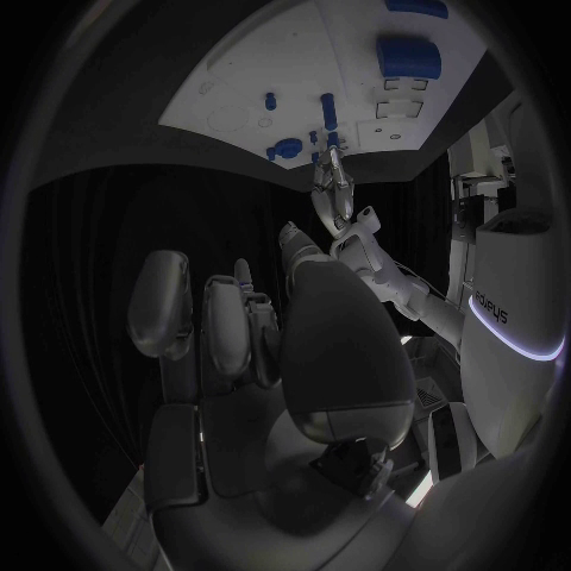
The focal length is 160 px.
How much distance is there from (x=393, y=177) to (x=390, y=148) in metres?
0.349

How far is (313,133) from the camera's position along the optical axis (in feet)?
0.846

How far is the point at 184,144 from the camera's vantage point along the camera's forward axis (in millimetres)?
221

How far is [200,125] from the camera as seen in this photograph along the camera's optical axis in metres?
0.183

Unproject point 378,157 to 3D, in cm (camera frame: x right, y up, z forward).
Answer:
(28.7, 29.9, 36.3)

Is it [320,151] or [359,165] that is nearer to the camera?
[320,151]

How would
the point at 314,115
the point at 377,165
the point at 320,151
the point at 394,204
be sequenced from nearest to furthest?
the point at 314,115 < the point at 320,151 < the point at 377,165 < the point at 394,204

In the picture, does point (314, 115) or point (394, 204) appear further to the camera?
point (394, 204)

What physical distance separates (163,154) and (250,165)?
0.237m

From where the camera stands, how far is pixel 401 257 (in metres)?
1.167

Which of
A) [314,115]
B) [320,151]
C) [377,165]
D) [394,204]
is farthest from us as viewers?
[394,204]

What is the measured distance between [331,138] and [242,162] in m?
0.233

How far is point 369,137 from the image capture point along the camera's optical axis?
0.250 m

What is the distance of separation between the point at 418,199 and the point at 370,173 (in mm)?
976

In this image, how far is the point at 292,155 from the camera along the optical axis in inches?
12.43

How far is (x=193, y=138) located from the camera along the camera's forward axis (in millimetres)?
214

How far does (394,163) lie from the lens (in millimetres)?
386

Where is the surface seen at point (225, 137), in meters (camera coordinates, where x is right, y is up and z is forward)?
(-0.104, 0.217, 0.236)

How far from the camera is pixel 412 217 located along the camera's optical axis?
1048mm

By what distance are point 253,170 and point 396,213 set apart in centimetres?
128.2

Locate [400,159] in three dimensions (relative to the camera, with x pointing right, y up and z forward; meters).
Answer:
(0.363, 0.305, 0.351)

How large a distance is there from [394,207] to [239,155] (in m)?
1.357
